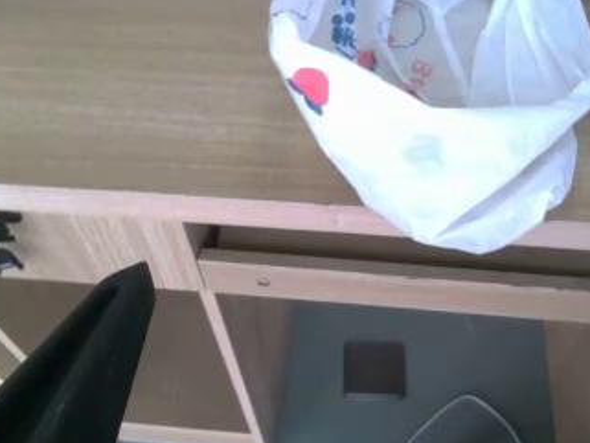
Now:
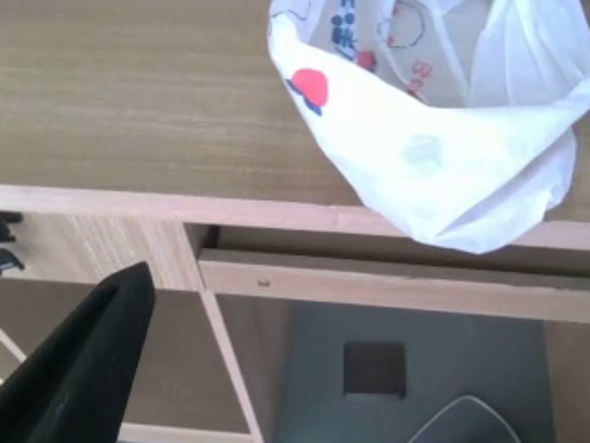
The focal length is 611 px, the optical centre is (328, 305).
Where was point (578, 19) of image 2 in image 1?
[578, 18]
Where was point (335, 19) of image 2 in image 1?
[335, 18]
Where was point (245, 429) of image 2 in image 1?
[245, 428]
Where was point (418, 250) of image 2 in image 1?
[418, 250]
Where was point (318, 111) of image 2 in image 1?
[319, 110]
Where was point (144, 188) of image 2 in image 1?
[144, 188]
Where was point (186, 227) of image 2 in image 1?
[186, 226]
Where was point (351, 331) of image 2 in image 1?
[352, 331]
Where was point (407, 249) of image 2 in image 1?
[407, 248]
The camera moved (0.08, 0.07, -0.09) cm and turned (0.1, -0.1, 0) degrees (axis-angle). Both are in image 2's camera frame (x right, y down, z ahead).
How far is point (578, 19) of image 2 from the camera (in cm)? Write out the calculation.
In image 1: (578, 18)
Lens distortion: small
Corrected for the turn = (578, 18) rotated by (-0.1, 0.1, 0) degrees = (579, 19)
Disparity in x = 579 - 578 = 1 px, too small to triangulate
Depth ≈ 48.5 cm
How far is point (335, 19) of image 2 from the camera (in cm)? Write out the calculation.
In image 1: (335, 18)
Lens distortion: small
Corrected for the turn = (335, 18) rotated by (-0.1, 0.1, 0) degrees = (336, 19)
Disparity in x = 336 - 335 = 1 px, too small to triangulate
Depth ≈ 45.7 cm
